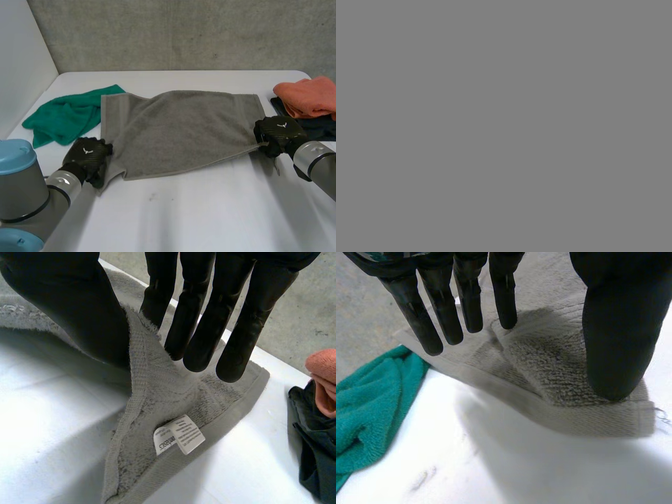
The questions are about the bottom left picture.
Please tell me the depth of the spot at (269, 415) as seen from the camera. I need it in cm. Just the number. 27.5
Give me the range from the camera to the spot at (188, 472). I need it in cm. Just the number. 15.3
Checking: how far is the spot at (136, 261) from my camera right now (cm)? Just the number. 72.7
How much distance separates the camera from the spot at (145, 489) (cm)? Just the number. 12.9
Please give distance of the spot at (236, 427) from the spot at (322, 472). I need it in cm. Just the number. 8.0
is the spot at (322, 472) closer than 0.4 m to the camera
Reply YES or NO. YES
